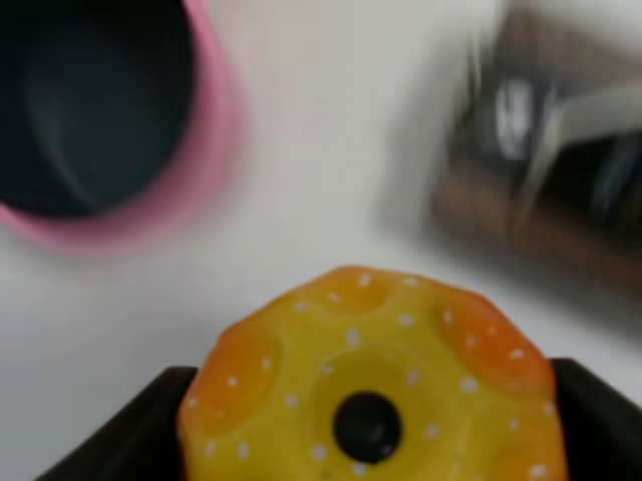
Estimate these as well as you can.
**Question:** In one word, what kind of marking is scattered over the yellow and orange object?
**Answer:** Dots

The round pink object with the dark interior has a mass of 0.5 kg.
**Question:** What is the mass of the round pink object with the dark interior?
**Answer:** The mass of the round pink object is 0.5 kg.

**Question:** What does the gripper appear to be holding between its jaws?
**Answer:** A spotted, rounded object

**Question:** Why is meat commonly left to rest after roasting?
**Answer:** Resting allows the juices to redistribute, so that less liquid is lost when the meat is carved.

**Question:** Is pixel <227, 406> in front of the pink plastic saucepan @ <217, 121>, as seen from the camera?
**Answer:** yes

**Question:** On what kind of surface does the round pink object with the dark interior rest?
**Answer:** The round pink object rests on a pale surface.

